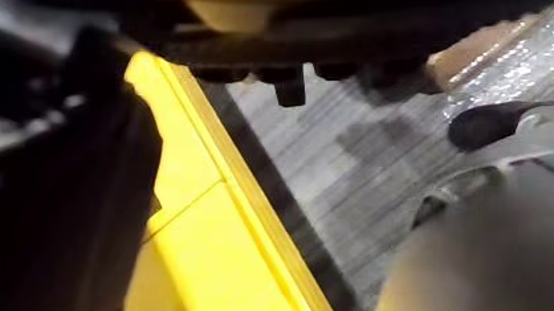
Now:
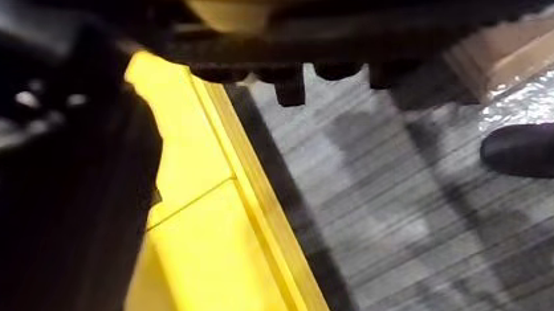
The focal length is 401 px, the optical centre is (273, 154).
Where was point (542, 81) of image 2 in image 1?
[496, 65]
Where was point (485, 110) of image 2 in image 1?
[449, 97]
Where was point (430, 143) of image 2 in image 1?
[402, 134]
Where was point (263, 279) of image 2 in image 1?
[256, 269]
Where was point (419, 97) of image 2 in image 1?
[388, 92]
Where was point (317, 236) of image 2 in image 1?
[310, 231]
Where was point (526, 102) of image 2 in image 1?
[484, 86]
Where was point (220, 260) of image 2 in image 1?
[217, 255]
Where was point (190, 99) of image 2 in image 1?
[177, 115]
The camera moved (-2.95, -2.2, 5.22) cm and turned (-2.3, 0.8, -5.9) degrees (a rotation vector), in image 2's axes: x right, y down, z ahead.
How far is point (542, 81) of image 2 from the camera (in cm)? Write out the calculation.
Same point in image 1: (496, 65)
Lens distortion: small
With the camera's turn undone = (496, 65) rotated by (2.3, -0.8, 5.9) degrees = (499, 72)
Shift in x = 499 - 542 = -43 px
Pixels from centre = 499 - 273 = 226 px
Depth = (focal length * move right - pixels from centre * move ahead) / shift = (401 * (-2.95) - 226 * 5.22) / (-43) = (-1182.95 - 1179.72) / (-43) = -2362.67 / (-43) = 54.9 cm
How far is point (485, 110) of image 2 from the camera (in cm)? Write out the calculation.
Same point in image 1: (449, 97)
Lens distortion: small
With the camera's turn undone = (449, 97) rotated by (2.3, -0.8, 5.9) degrees = (449, 99)
Shift in x = 449 - 485 = -36 px
Pixels from centre = 449 - 273 = 176 px
Depth = (focal length * move right - pixels from centre * move ahead) / shift = (401 * (-2.95) - 176 * 5.22) / (-36) = (-1182.95 - 918.72) / (-36) = -2101.67 / (-36) = 58.4 cm
